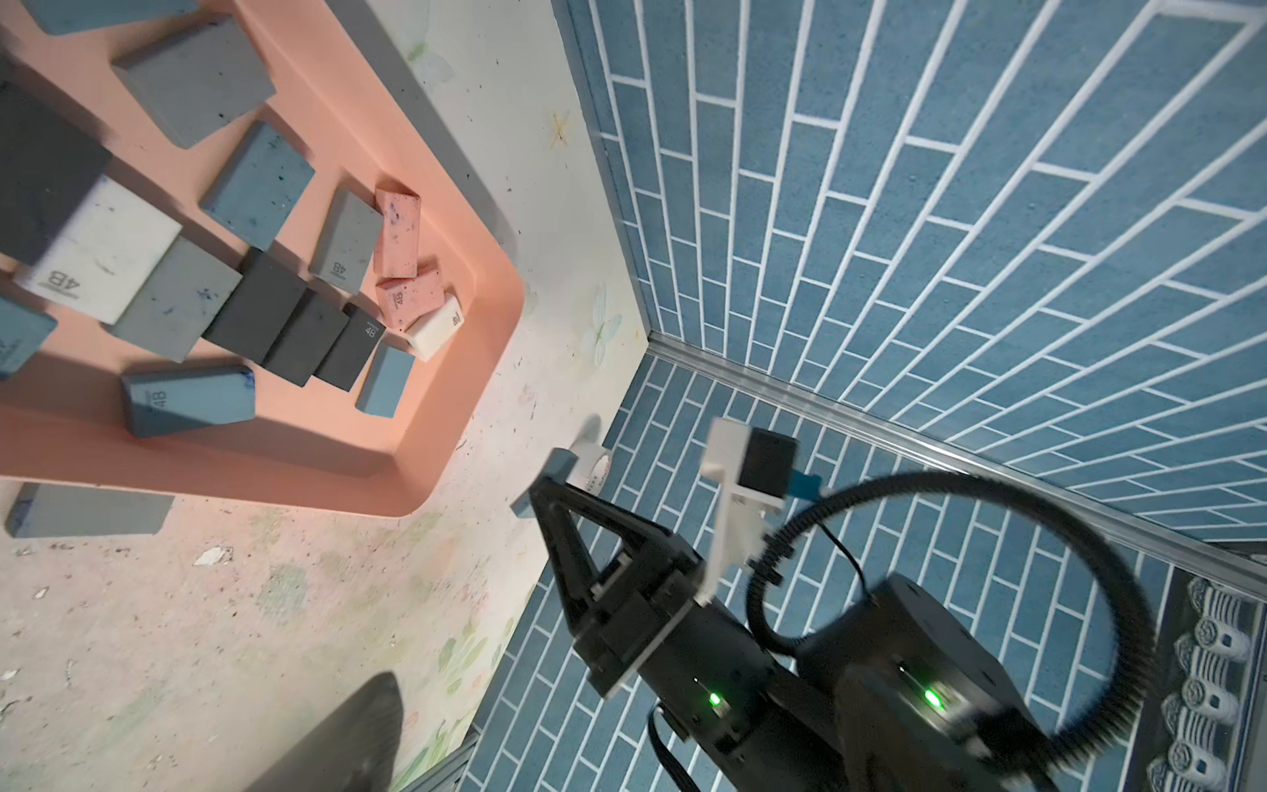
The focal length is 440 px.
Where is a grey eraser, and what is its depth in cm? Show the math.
Location: (195, 78)
Edge pixels: (144, 109), (252, 44)
Span in pixels = √((252 - 144)² + (109 - 44)²) = 126 px
Physical span ≈ 4.5 cm
Distance from the camera = focal length × physical span / span in pixels = 440 × 4.5 / 126 = 15.7 cm
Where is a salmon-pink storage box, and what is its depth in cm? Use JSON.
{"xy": [319, 455], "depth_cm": 28.2}
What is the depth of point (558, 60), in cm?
34.5
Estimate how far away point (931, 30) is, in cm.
26.6
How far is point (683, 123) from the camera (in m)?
0.407
